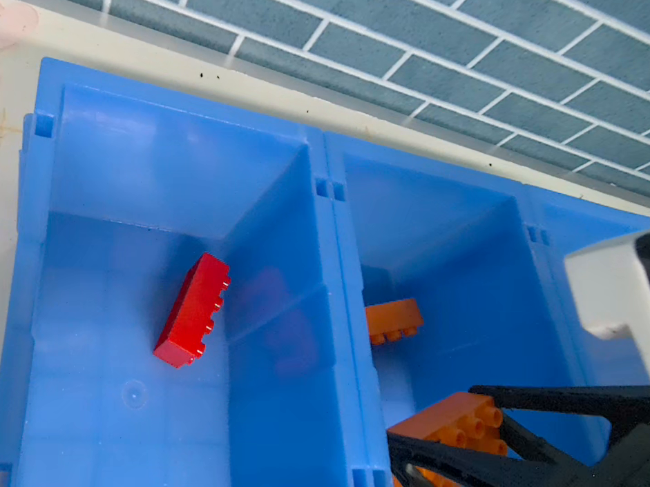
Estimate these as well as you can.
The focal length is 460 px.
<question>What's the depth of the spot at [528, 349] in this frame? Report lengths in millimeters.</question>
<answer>316mm</answer>
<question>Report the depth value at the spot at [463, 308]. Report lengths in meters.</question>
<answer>0.356m</answer>
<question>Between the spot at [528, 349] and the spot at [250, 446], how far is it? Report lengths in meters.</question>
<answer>0.169m</answer>
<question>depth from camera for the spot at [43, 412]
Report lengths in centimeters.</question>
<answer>22.4cm</answer>
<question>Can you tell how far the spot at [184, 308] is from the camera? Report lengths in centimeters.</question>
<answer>27.0cm</answer>
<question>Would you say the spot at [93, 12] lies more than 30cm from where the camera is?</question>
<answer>yes</answer>
